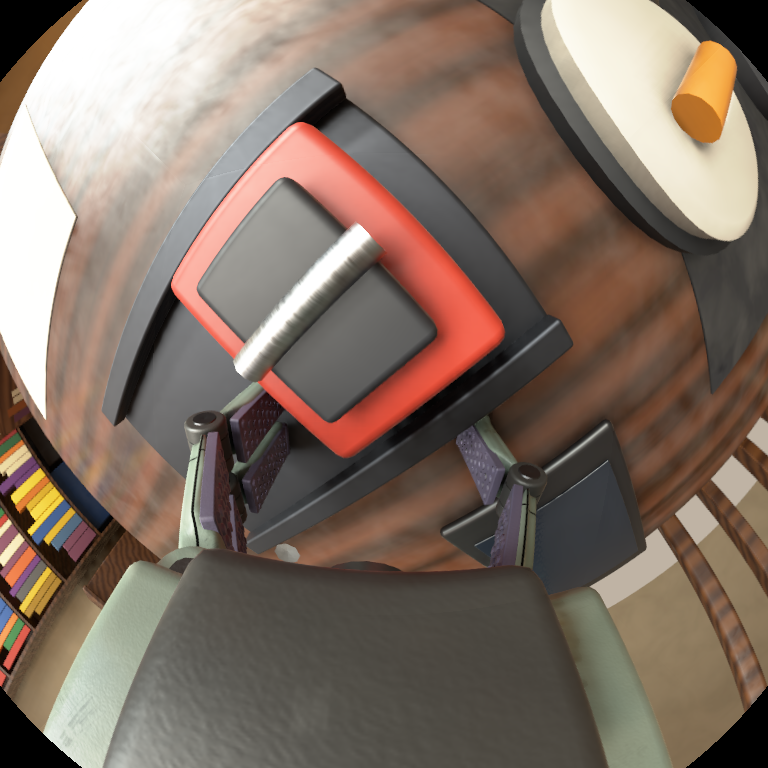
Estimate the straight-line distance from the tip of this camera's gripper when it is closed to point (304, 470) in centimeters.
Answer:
5.4

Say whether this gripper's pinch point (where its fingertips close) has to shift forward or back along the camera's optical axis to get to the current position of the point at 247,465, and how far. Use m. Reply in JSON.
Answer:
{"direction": "back", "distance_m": 0.025}

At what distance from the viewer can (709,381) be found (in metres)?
0.122

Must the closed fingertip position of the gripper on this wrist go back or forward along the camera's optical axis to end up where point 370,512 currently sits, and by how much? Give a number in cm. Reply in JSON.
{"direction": "forward", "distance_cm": 4.6}

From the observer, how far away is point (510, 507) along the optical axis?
0.078m

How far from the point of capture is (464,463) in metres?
0.156

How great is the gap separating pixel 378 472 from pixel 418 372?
7.2 cm

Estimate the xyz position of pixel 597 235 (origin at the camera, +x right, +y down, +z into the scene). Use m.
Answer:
(0.102, -0.071, 0.102)

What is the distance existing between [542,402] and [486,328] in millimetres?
86

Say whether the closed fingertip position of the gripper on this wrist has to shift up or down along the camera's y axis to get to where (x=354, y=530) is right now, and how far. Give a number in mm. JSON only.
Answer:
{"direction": "down", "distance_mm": 78}

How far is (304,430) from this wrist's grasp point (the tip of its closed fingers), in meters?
0.038

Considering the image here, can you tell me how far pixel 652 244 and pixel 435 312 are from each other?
14.2 centimetres

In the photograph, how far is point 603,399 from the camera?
135 millimetres

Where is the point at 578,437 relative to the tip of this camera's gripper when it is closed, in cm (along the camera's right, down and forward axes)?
(12.0, 0.9, 1.5)

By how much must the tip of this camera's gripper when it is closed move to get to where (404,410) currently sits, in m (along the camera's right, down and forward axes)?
(0.011, -0.015, -0.042)

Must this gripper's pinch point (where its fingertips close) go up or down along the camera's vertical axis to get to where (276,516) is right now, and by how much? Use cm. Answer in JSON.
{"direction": "down", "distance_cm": 6.5}

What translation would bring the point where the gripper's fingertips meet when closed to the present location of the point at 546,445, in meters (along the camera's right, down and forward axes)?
(0.099, 0.012, 0.018)

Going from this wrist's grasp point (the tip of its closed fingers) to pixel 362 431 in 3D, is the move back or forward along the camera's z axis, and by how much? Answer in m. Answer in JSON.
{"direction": "back", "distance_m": 0.039}

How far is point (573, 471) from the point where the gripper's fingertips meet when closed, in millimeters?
123

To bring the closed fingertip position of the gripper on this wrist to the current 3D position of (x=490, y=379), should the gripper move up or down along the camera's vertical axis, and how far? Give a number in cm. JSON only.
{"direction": "up", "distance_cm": 2.5}
